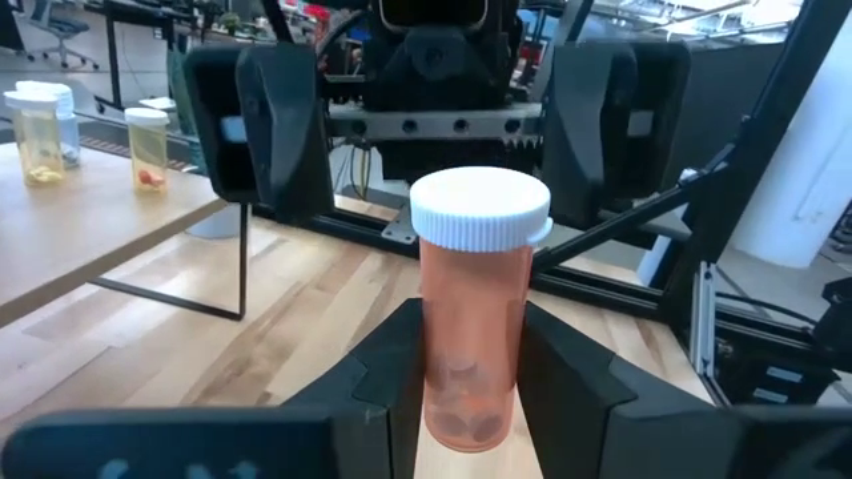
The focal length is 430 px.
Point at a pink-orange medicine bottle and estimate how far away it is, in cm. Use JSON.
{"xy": [481, 221], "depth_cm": 6.8}
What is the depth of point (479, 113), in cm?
17.0
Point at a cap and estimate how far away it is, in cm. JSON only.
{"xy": [21, 100], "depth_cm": 28.7}
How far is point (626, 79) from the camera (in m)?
0.149
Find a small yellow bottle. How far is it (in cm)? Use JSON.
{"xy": [147, 120], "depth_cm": 31.3}
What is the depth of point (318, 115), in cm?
14.2
